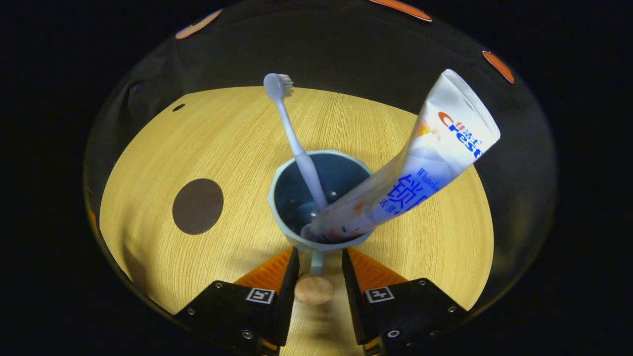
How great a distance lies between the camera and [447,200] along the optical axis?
0.215 meters

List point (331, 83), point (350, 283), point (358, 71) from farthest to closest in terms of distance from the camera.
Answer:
point (331, 83) → point (358, 71) → point (350, 283)

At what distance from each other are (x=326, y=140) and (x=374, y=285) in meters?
0.245

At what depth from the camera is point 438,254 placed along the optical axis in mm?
159

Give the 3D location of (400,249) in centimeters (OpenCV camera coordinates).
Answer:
(10.6, 9.7, 16.6)

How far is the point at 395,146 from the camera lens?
0.908 feet

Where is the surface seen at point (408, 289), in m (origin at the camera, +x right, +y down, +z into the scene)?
(0.051, 0.068, 0.058)

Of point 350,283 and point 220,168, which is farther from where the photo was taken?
point 220,168

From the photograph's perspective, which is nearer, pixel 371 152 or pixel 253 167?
pixel 253 167

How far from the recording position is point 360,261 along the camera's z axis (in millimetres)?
112

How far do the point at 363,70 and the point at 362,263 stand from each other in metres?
0.442

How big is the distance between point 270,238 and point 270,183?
0.267 feet

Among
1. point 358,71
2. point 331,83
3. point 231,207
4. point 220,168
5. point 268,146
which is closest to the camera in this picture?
point 231,207

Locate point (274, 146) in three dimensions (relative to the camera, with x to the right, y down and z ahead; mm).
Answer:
(-70, -67, 243)

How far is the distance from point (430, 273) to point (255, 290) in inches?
8.77

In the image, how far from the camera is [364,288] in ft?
0.245

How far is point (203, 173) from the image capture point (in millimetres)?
200

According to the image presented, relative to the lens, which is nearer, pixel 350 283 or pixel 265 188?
pixel 350 283

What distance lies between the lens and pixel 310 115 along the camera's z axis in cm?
30.5

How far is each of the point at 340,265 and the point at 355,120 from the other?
1.012 ft

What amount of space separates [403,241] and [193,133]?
443 mm

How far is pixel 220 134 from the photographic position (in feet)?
0.823

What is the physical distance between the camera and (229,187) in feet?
0.632
